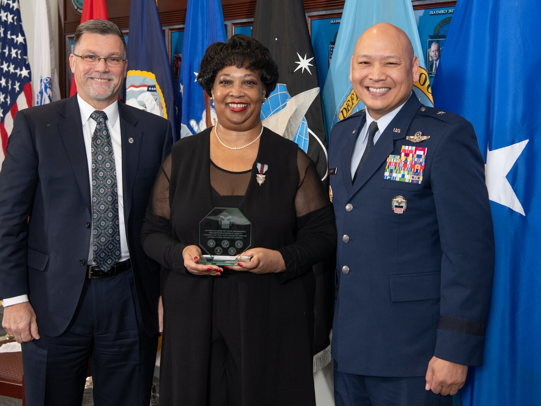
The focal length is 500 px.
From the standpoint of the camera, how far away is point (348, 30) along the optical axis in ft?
8.64

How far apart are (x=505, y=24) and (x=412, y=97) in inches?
28.8

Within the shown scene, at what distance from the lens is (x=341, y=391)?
178 cm

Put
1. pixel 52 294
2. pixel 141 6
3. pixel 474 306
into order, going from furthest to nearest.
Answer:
pixel 141 6, pixel 52 294, pixel 474 306

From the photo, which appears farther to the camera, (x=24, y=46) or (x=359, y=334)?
(x=24, y=46)

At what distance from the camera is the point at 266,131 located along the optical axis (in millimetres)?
1935

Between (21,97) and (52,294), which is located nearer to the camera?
(52,294)

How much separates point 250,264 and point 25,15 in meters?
3.78

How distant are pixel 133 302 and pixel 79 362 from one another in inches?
12.3

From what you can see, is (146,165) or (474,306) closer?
(474,306)

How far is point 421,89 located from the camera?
238cm

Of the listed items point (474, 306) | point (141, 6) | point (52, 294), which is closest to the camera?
point (474, 306)

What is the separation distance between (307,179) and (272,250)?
1.09 feet

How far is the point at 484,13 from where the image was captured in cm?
219

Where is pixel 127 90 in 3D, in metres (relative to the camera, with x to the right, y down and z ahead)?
(-0.96, -0.75, 3.33)

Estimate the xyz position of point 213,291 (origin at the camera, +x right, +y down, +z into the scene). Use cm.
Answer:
(-20, 31, 173)

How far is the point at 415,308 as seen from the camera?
159cm

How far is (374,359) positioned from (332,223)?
490mm

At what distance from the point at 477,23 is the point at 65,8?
3238 mm

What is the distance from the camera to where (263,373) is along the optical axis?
1713 mm

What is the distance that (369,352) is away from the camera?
1645 mm

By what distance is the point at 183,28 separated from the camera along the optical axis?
357 cm

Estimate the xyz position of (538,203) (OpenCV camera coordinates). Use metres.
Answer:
(1.07, 0.00, 2.02)
